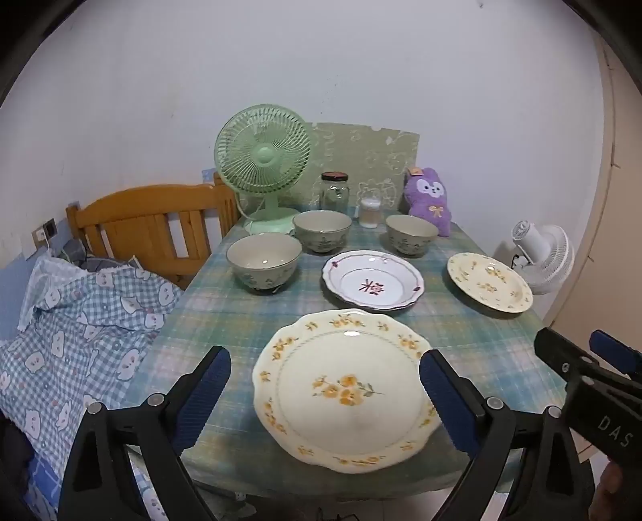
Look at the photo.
How far does the spot at pixel column 177, row 354 lie from the point of view of this shot? Report lengths in millimetres. No need to be exact. Return JSON.

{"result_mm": 291}

Give an estimate of the distance between the spot at pixel column 485, row 187 and the spot at pixel column 437, row 186. Report lengths in millimetres. No need to be exact. Return JSON.

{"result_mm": 252}

The spot at pixel column 268, row 414 and the spot at pixel column 177, row 354: distance? Report lengths in millimetres. No need to be exact. Return JSON.

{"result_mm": 173}

